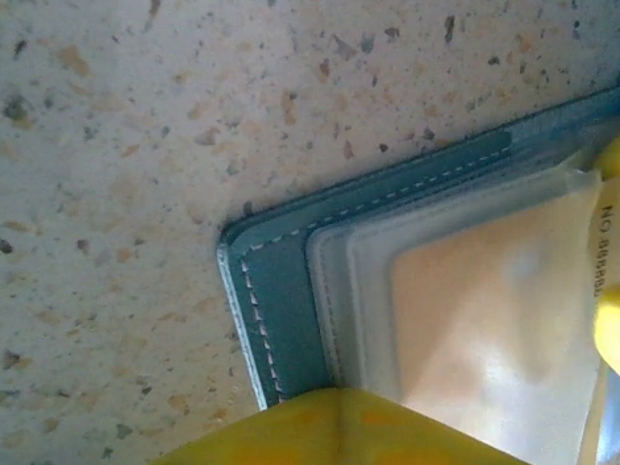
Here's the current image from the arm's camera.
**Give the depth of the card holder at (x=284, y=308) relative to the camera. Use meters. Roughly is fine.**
0.08 m

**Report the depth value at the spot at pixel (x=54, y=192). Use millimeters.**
63 mm

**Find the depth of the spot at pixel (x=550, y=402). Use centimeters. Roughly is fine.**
11 cm

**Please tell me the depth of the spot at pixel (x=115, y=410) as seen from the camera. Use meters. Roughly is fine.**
0.08 m

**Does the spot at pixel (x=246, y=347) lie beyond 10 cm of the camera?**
no

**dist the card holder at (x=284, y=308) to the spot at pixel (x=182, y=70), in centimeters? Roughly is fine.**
4 cm

